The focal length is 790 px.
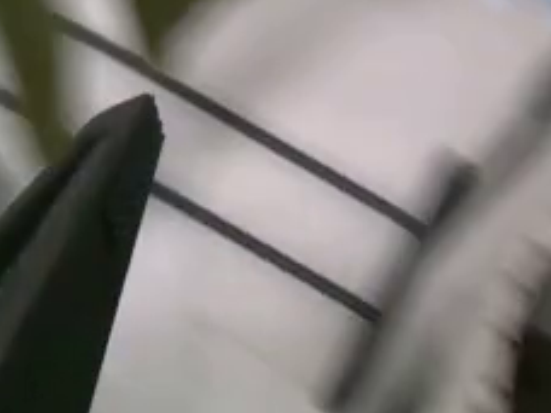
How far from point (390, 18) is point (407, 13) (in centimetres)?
3.2

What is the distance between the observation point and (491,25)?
123.9 cm

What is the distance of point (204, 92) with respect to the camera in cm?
112.0

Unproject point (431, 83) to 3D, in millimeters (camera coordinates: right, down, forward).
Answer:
(241, -190, 1177)

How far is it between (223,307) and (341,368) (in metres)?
0.17

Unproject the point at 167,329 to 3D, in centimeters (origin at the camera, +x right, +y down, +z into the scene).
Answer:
(-12.4, 14.6, 99.6)

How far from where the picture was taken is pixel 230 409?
3.173 feet

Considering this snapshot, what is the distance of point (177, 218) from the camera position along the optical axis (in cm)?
104.5

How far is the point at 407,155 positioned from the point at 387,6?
0.27 metres

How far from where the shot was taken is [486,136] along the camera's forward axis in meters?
1.15

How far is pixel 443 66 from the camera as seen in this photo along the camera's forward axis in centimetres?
119.2

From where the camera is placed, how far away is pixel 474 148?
1142 mm

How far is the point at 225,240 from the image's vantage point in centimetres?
104.3

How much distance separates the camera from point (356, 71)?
1166 mm

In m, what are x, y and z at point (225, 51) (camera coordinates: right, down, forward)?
(-0.068, -0.226, 1.148)
